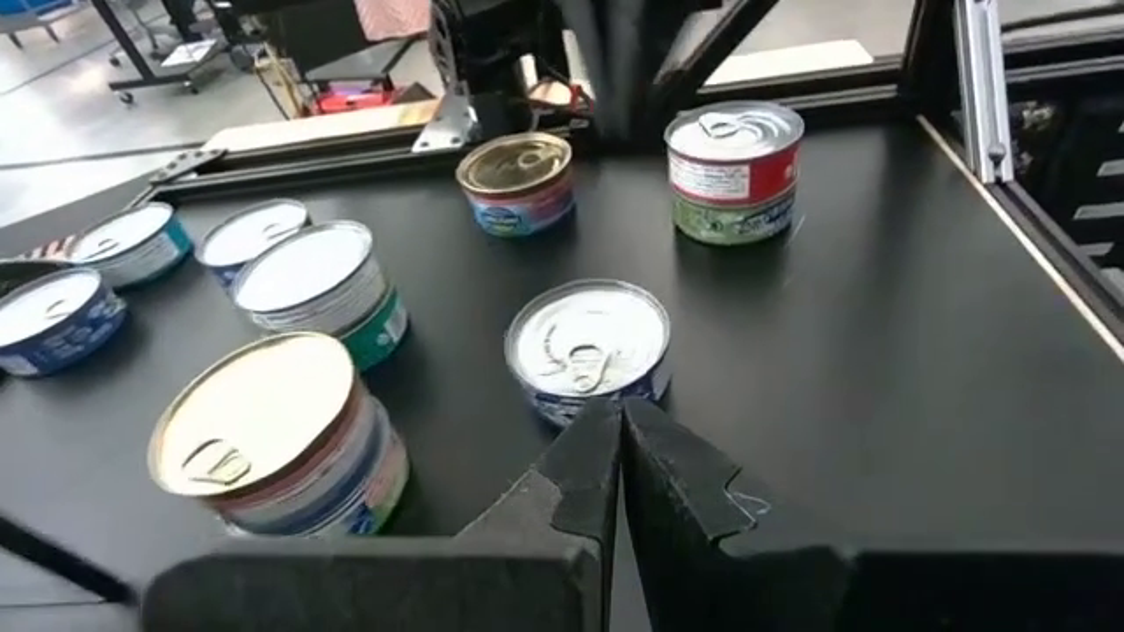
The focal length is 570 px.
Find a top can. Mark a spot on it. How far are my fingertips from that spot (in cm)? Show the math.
Where the fingertips would meet: pixel (619, 420), depth ≈ 11.0 cm
Top can: pixel (734, 130), depth ≈ 36.4 cm
Forward = object depth - fingertip depth = 36.4 - 11.0 = 25.4 cm
Right of the fingertips ≈ 9.8 cm
Down from the fingertips ≈ -14.1 cm
Distance = sqrt(forward^2 + right^2 + down^2) = sqrt(25.4^2 + 9.8^2 + (-14.1)^2) = 30.7 cm
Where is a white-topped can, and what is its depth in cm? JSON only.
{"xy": [134, 244], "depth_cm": 46.0}
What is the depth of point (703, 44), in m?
0.449
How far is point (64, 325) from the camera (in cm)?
39.8
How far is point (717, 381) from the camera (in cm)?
30.5
